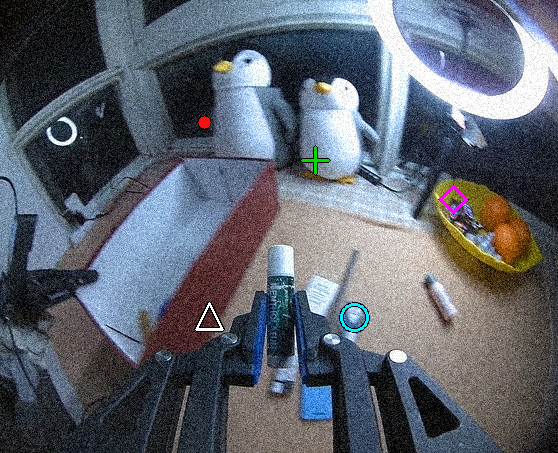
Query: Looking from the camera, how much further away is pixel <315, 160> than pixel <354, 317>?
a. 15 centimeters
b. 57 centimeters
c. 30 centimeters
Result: a. 15 centimeters
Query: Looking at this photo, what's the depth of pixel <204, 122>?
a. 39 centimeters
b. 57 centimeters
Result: b. 57 centimeters
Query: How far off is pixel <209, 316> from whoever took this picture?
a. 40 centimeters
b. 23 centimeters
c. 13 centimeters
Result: b. 23 centimeters
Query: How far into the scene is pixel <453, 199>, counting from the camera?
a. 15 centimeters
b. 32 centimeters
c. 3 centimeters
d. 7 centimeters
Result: b. 32 centimeters
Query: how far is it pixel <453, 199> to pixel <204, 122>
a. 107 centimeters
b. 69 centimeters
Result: b. 69 centimeters
